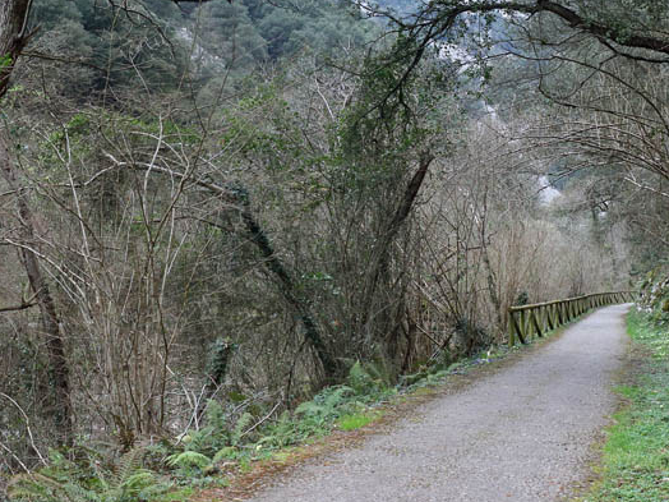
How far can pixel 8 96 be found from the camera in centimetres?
753

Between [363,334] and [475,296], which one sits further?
[475,296]

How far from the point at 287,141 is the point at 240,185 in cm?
104

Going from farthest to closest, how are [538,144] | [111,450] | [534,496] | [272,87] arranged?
[538,144] > [272,87] > [111,450] > [534,496]

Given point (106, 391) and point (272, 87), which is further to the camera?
point (272, 87)

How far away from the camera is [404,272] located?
11.6 metres

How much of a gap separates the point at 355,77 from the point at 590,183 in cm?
1505

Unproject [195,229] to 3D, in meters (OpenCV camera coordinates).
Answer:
(-1.42, -0.23, 7.93)

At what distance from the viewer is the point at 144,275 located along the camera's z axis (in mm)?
6579

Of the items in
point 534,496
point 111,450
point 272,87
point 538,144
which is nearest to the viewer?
point 534,496

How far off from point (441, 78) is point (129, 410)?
6875 millimetres

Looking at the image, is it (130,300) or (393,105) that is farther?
(393,105)

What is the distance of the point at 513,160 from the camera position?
1489cm

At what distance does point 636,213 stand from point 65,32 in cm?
1684

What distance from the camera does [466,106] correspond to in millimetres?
12655

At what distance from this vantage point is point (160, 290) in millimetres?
6568

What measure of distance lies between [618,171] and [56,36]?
13953mm

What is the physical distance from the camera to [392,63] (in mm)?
10806

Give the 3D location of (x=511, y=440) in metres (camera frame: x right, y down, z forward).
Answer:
(1.57, 1.67, 7.13)

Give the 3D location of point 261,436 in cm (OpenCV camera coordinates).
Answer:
(-71, 176, 757)

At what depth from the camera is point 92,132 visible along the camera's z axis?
740 cm

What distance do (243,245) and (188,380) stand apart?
6.31ft

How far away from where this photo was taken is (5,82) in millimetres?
7305
